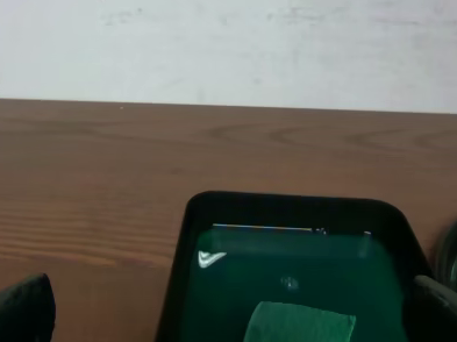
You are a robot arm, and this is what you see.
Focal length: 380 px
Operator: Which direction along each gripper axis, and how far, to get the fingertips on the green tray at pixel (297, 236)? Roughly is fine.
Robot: In the end effector's own frame, reaching the green tray at pixel (297, 236) takes a move of 6 centimeters right, 14 centimeters down and 21 centimeters forward.
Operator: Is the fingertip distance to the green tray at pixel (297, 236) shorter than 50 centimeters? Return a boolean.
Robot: True
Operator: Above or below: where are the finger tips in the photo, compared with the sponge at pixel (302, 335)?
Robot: In the photo, the finger tips are above the sponge at pixel (302, 335).
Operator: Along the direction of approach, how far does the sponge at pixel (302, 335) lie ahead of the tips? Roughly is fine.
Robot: In the pointing direction, the distance still to close between the jaws and the sponge at pixel (302, 335) is 9 centimeters.
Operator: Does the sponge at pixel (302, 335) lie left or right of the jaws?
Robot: For alignment with the sponge at pixel (302, 335), the direction of travel is right.
